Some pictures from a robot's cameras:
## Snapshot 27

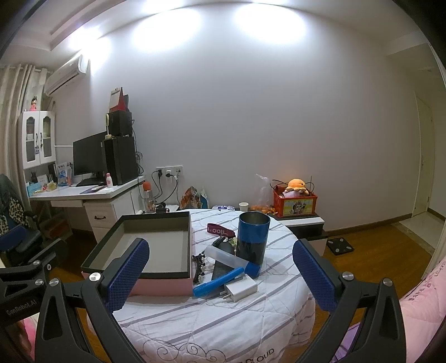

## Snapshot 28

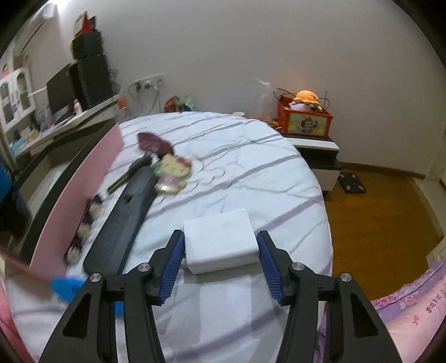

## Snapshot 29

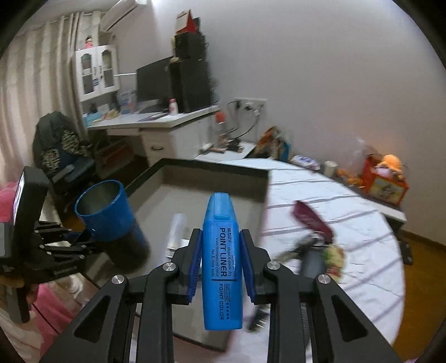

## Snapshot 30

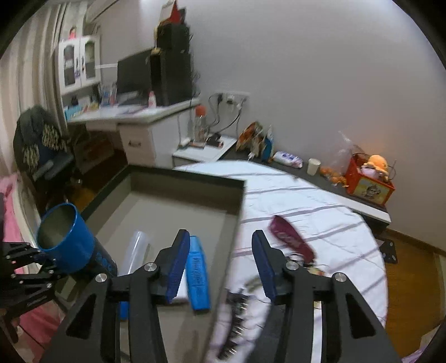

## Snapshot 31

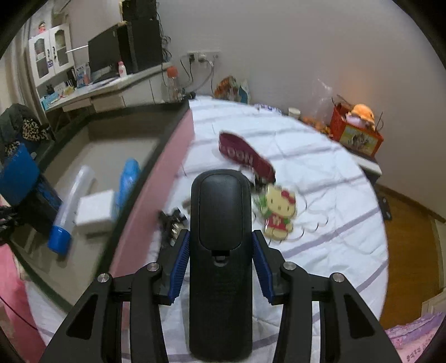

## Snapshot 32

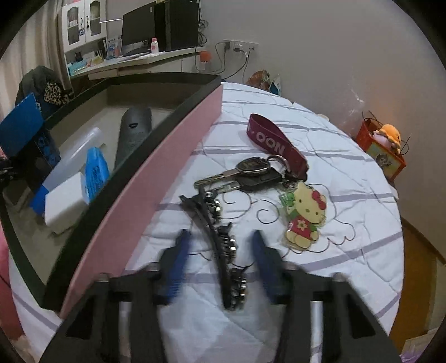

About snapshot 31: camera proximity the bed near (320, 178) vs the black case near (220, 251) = black case
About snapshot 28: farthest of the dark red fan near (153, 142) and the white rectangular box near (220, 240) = dark red fan
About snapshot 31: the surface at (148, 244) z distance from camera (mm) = 146
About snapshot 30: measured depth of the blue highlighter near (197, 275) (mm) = 185
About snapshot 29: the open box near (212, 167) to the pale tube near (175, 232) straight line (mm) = 148
